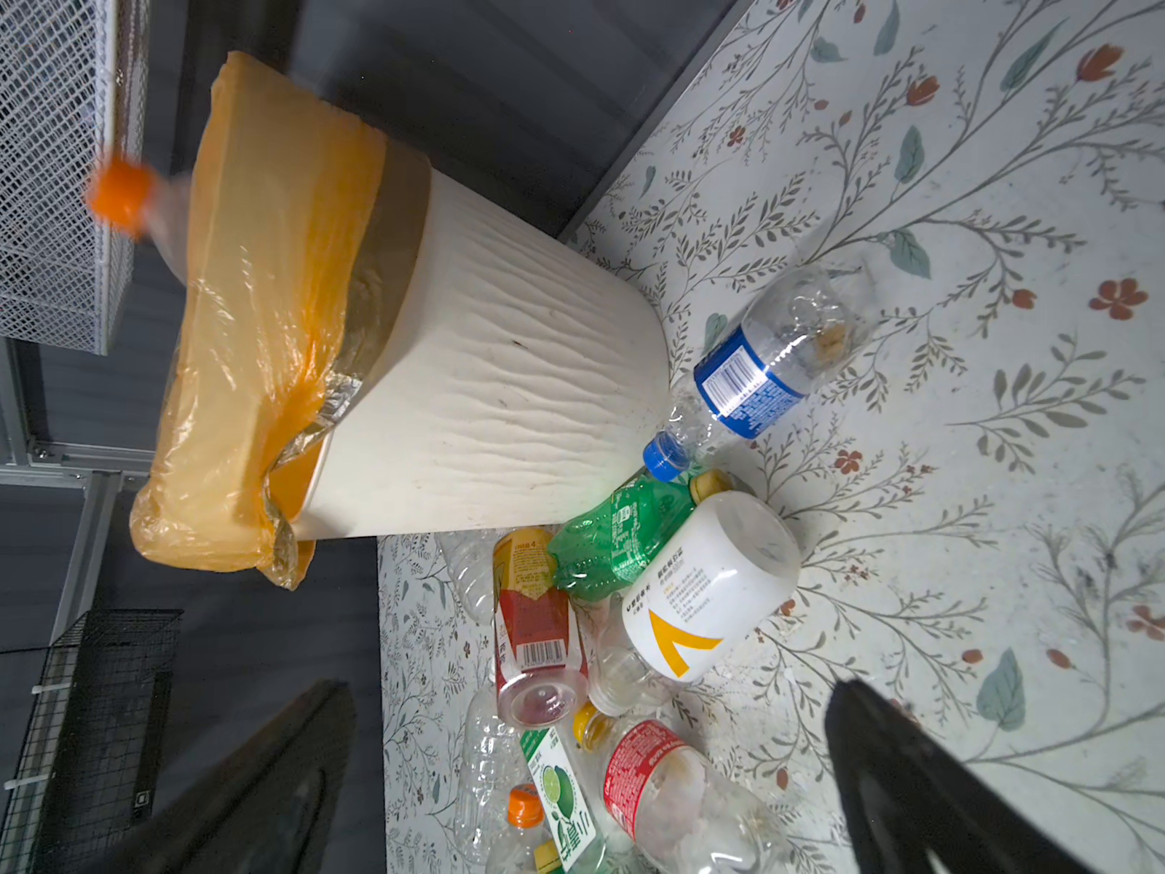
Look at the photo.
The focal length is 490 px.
### Am I right that the blue-labelled bottle at pixel (807,323) is wider than 42 mm?
1. No
2. Yes
2.

### Pick the farther one: the white-labelled bottle at pixel (725,572) or the green bottle at pixel (603,548).
1. the white-labelled bottle
2. the green bottle
2.

### distance camera the blue-labelled bottle at pixel (807,323)
1. 256 mm
2. 383 mm
1.

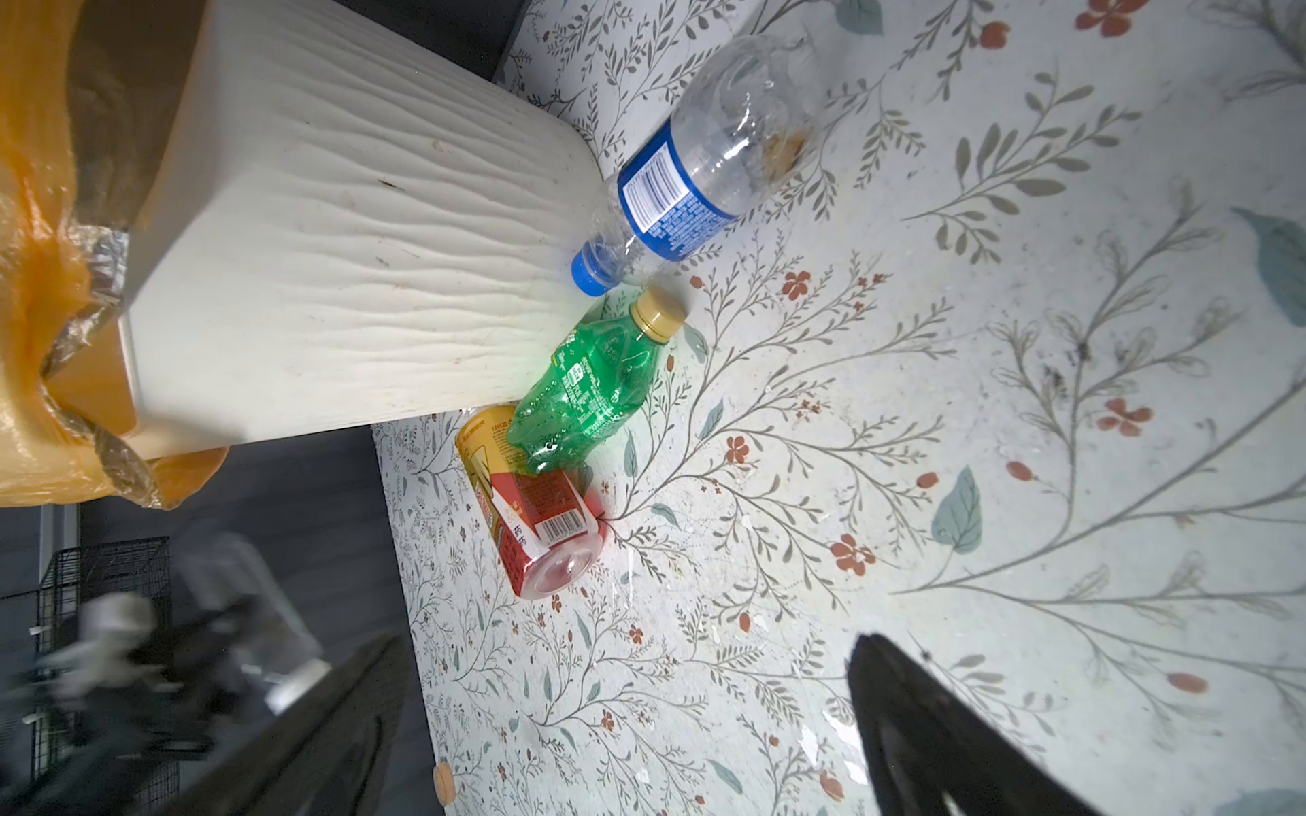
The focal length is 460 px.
### Am I right that the green plastic bottle is wider than 200 mm?
1. No
2. Yes
1.

### distance camera the yellow cap at pixel (655,313)
1. 552 mm
2. 62 mm
3. 267 mm
4. 129 mm
3.

